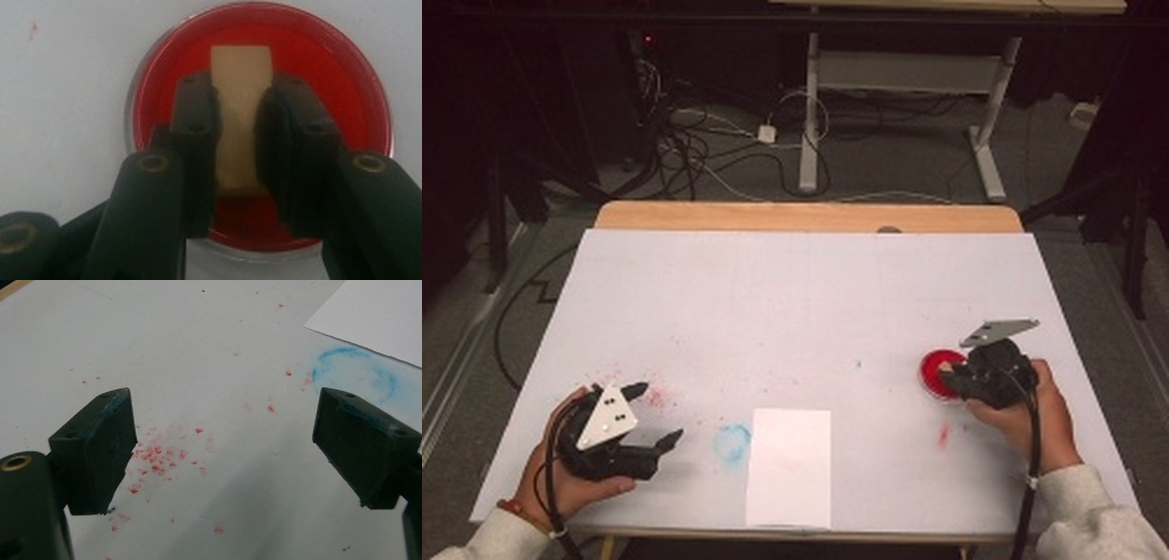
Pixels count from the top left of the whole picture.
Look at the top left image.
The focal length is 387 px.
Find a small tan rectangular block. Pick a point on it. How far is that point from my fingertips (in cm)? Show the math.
Where the fingertips would meet: at (237, 116), depth ~ 11.2 cm
Small tan rectangular block: at (240, 114), depth ~ 9.4 cm
Forward = object depth - fingertip depth = 9.4 - 11.2 = -1.8 cm
Right of the fingertips ~ -0.1 cm
Down from the fingertips ~ -0.2 cm
Distance = sqrt(forward**2 + right**2 + down**2) = sqrt((-1.8)**2 + (-0.1)**2 + (-0.2)**2) = 1.8 cm
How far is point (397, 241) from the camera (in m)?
0.053
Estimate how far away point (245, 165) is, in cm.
9.1
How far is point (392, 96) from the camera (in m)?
0.134
